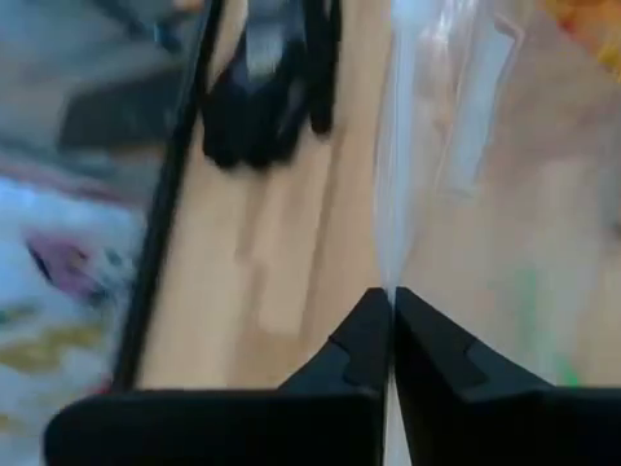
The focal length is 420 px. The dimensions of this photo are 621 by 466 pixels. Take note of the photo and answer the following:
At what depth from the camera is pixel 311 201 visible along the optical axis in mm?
337

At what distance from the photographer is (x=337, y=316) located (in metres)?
0.298

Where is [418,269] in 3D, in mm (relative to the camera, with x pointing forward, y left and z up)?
(267, -71, -24)

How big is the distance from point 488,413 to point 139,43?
2.812 meters

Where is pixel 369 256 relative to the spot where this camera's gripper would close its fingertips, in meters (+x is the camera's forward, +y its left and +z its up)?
(0.185, -0.021, 0.003)

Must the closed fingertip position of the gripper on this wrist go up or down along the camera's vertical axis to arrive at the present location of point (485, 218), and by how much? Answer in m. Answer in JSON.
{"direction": "up", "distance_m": 0.029}

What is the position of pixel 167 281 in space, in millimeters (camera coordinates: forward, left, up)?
(425, 138, -48)

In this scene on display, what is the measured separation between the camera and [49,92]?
3050 mm

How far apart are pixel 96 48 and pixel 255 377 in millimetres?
3049

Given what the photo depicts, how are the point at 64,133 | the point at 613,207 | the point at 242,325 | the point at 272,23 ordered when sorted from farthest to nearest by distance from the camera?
the point at 64,133
the point at 272,23
the point at 242,325
the point at 613,207

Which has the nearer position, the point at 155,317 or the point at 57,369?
the point at 155,317

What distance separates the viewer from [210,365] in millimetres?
362

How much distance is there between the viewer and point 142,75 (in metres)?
2.340

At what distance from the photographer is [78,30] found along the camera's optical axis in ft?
9.927

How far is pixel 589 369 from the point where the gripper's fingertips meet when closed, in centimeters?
15.8

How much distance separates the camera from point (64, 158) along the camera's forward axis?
266.3 cm

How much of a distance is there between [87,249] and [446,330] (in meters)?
1.194

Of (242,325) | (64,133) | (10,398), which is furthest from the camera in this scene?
(64,133)

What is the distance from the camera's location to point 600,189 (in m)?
0.212

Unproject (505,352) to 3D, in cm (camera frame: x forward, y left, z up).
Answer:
(22.4, -10.9, -6.7)

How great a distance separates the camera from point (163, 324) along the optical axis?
412 mm

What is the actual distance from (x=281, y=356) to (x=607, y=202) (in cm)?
23.9

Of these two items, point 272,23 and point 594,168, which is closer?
point 594,168

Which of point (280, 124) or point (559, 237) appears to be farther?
point (280, 124)

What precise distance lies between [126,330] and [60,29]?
11.819 feet

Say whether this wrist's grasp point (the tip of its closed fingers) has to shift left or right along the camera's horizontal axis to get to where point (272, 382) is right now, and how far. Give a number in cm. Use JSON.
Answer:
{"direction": "left", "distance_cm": 4.9}

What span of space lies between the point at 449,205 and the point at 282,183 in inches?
5.93
